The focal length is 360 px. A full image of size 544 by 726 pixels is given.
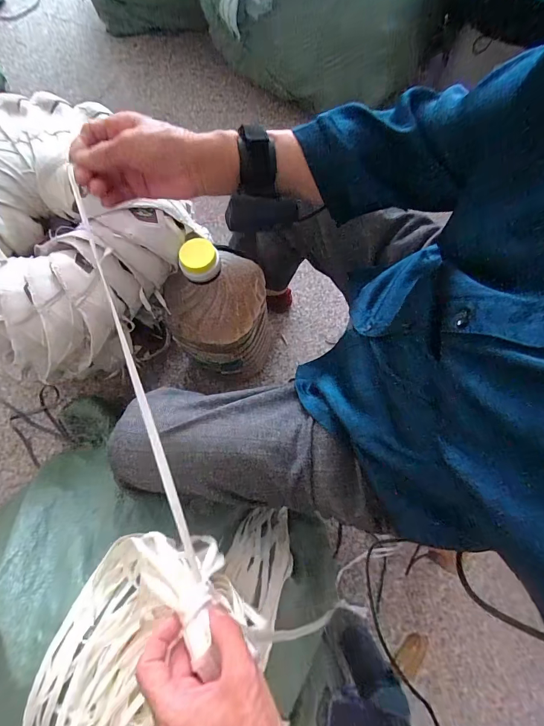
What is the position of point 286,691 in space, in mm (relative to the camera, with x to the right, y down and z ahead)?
(18, 387, 468)

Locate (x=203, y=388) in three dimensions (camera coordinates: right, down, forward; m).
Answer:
(-0.164, 0.055, 0.891)

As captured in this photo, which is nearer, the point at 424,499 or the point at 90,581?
the point at 424,499

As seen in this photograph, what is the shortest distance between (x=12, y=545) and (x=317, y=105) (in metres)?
1.263

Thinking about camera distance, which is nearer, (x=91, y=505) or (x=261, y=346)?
(x=91, y=505)

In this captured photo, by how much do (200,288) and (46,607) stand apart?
0.459 metres

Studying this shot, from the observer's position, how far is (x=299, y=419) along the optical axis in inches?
19.00

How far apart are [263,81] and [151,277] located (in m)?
0.807

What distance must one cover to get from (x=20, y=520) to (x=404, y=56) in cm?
134.2

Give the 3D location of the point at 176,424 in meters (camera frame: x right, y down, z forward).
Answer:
(-0.111, 0.068, 0.431)

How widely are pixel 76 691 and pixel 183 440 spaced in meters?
0.269

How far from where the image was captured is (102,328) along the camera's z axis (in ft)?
1.780

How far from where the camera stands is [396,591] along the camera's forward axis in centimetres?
80.1

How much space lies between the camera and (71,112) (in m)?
0.581

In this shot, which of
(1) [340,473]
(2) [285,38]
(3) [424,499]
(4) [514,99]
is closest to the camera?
(4) [514,99]

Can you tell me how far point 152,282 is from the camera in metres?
0.564

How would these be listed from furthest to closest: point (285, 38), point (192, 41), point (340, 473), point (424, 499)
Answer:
1. point (192, 41)
2. point (285, 38)
3. point (340, 473)
4. point (424, 499)

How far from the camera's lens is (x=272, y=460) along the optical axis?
444mm

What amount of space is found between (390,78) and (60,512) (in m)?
1.282

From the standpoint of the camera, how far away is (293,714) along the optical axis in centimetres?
46.2

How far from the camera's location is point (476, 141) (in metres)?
0.302

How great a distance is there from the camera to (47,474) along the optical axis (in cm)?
59.1
